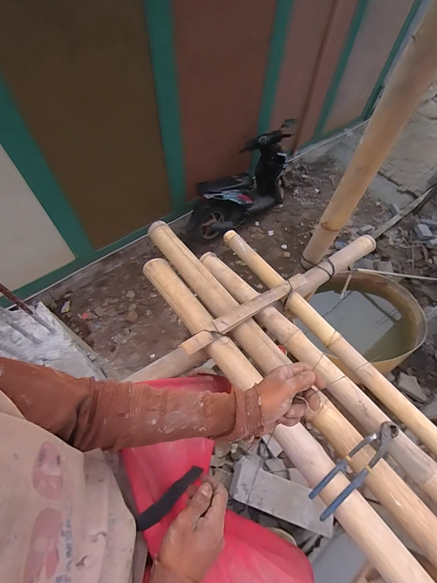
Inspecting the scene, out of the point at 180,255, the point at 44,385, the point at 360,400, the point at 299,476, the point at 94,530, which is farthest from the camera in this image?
the point at 299,476

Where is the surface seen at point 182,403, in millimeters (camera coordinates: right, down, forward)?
(-48, 150, 370)

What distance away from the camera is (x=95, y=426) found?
35.2 cm

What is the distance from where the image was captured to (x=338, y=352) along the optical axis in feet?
2.210

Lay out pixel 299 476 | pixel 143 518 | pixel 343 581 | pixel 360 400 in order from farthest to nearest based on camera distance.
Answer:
pixel 299 476
pixel 343 581
pixel 360 400
pixel 143 518

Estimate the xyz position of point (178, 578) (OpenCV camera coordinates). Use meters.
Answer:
(-0.046, 0.328, 0.315)

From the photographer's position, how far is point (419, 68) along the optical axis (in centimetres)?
41.5

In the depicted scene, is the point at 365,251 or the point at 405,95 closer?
the point at 405,95

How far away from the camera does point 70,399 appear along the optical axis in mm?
318

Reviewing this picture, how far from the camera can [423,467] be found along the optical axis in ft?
1.722

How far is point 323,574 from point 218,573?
7.026 feet

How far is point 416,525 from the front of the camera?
488 mm

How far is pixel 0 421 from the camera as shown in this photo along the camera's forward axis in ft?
0.717

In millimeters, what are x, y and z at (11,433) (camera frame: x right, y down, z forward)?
(-170, 117, 227)

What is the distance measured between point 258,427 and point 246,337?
316 mm

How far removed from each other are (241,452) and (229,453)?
108mm

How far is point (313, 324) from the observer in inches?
27.77

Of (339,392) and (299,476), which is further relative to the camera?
(299,476)

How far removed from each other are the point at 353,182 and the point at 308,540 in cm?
255.3

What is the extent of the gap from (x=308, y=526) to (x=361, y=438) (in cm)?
164.3

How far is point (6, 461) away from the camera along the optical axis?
0.703ft

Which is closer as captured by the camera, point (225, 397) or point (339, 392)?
point (225, 397)

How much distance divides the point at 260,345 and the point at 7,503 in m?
0.511
